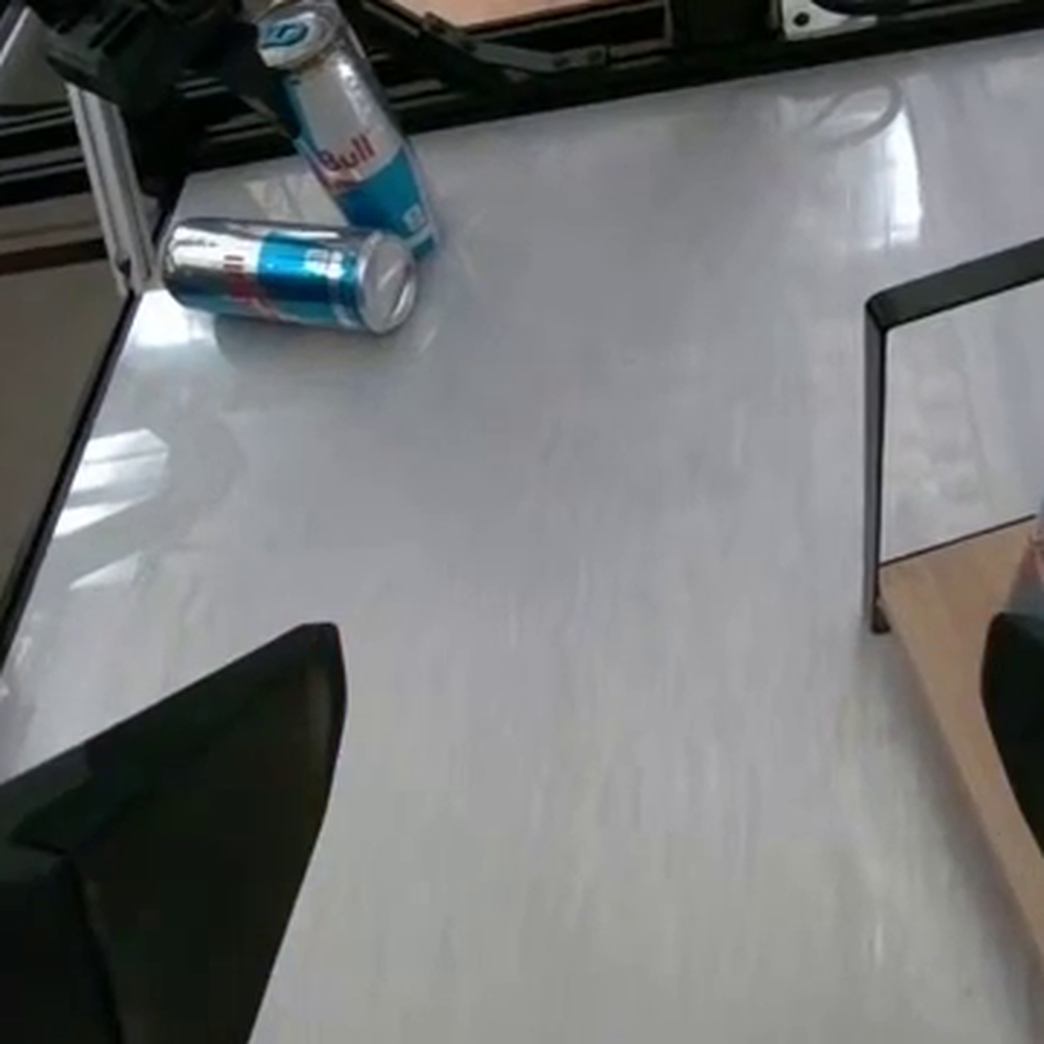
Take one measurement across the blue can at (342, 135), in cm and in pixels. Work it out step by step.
Real span ≈ 4.7 cm
Opposite edges: (304, 155), (389, 111)
Span in pixels = √((389 - 304)² + (155 - 111)²) = 96 px
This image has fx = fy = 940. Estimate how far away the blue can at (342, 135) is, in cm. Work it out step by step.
Distance = focal length · real span / span in pixels = 940 · 4.7 / 96 = 46.0 cm
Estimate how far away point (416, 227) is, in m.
0.507
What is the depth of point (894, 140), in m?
0.487
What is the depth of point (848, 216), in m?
0.470
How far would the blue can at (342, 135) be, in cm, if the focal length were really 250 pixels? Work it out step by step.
Distance = focal length · real span / span in pixels = 250 · 4.7 / 96 = 12.2 cm
